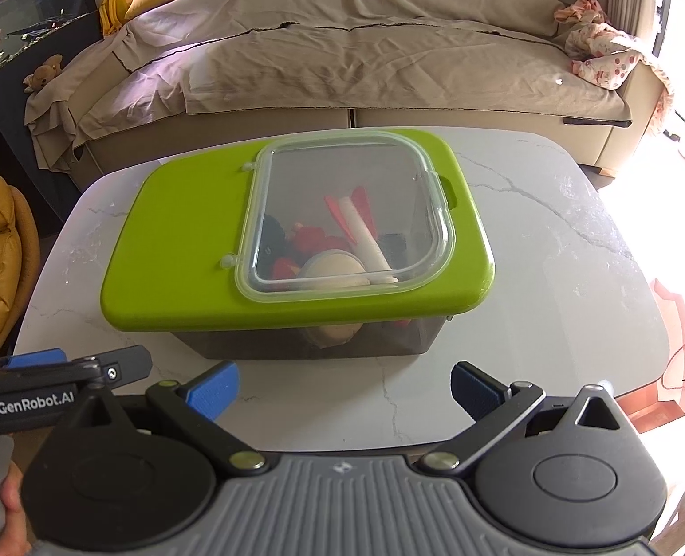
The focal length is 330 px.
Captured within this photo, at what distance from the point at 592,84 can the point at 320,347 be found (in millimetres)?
1308

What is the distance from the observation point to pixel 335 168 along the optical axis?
0.320 metres

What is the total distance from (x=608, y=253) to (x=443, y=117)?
739mm

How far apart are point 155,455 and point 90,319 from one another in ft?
1.708

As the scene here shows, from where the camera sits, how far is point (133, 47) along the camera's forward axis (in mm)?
1066

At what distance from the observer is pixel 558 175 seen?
0.533 meters

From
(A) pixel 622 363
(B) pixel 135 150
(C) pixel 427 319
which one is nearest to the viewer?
(C) pixel 427 319

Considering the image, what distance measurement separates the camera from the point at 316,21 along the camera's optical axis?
3.674ft

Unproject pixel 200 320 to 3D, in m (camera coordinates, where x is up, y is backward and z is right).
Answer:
(-0.034, -0.249, -0.115)

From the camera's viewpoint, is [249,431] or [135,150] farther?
[135,150]

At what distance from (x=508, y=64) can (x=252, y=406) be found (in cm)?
117.7

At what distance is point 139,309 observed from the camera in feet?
0.828

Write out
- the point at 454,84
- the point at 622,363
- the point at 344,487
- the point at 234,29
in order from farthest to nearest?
1. the point at 234,29
2. the point at 454,84
3. the point at 622,363
4. the point at 344,487

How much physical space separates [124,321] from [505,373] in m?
0.404

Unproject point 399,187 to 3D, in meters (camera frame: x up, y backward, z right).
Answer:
(0.085, -0.299, 0.053)

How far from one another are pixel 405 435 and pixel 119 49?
5.925 ft

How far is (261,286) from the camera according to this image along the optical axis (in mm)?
252

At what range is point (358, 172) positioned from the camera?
0.314 metres

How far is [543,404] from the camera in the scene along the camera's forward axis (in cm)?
7.7

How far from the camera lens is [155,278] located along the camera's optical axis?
0.268 meters

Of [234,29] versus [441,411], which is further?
[234,29]

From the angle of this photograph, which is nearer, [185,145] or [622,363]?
[622,363]

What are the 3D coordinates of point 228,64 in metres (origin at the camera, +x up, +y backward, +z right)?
(0.707, -0.876, -0.374)
